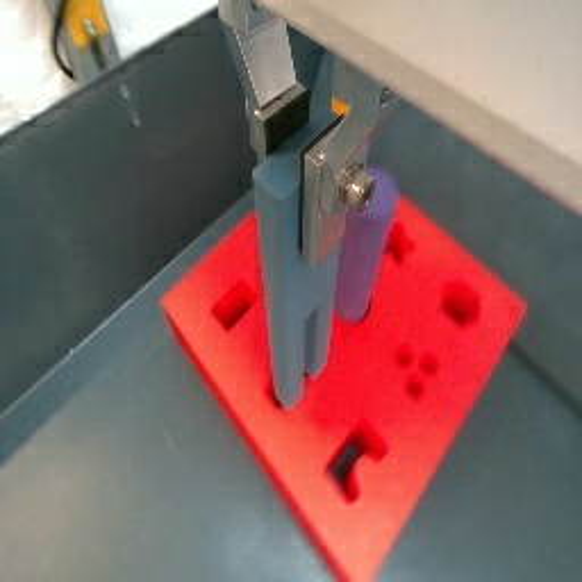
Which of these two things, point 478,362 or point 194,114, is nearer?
point 478,362

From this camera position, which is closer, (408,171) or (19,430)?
(19,430)

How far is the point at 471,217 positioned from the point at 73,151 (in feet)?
1.21

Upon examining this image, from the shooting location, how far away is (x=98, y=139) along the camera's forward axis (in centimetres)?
29.9

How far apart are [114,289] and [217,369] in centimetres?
14.4

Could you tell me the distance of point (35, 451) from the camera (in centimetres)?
30.5

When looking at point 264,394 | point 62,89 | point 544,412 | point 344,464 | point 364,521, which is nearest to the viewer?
point 364,521

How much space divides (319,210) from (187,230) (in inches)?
11.34

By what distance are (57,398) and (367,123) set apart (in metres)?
0.34

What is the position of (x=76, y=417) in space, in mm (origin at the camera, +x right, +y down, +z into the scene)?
(-188, 86, 318)

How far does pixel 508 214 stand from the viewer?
33.5 cm

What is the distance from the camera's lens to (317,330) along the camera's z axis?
204 mm

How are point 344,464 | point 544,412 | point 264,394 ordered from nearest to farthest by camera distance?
point 264,394, point 344,464, point 544,412

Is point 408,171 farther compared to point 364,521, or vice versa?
point 408,171

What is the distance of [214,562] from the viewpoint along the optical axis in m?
0.27

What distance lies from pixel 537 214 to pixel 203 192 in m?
0.33

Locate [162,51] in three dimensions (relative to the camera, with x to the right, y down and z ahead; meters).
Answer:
(-0.107, -0.158, 0.310)

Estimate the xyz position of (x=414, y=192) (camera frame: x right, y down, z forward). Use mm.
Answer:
(141, -80, 383)

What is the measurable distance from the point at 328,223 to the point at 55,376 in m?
0.32

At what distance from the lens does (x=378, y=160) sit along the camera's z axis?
0.40m

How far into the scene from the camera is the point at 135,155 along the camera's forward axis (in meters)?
0.32

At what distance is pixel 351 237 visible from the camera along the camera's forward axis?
0.24 m

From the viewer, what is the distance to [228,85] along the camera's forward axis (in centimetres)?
36.0
